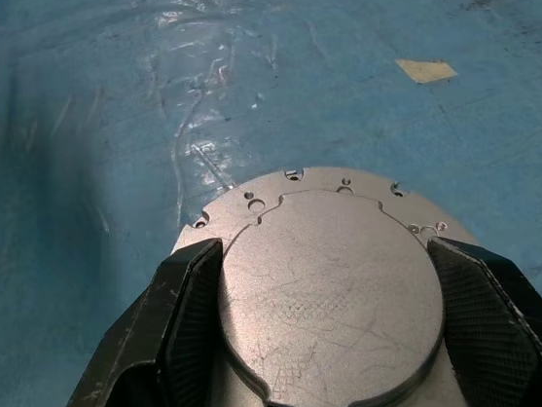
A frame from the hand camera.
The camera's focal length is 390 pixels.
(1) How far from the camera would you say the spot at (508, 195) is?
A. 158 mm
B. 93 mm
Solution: A. 158 mm
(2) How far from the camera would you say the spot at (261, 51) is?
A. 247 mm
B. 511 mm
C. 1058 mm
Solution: A. 247 mm
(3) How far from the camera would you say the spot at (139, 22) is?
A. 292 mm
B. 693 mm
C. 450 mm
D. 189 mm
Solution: A. 292 mm
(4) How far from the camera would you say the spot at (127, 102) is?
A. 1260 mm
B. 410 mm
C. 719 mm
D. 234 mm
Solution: D. 234 mm
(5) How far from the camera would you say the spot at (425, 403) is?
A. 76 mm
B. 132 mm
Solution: A. 76 mm
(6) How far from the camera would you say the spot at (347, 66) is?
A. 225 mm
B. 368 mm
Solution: A. 225 mm
